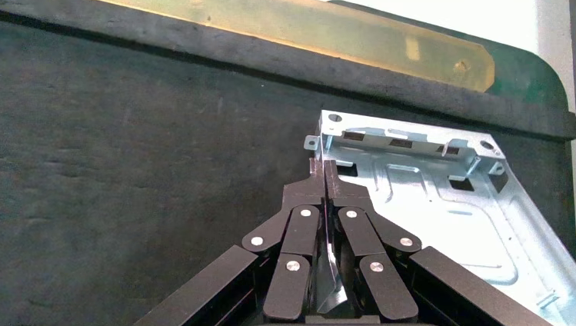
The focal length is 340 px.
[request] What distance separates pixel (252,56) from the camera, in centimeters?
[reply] 22.2 cm
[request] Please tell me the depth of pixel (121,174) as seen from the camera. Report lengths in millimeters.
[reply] 196 mm
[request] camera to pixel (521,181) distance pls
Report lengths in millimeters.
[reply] 251 mm
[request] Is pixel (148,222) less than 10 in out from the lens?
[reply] Yes
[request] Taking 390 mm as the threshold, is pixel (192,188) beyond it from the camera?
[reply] No
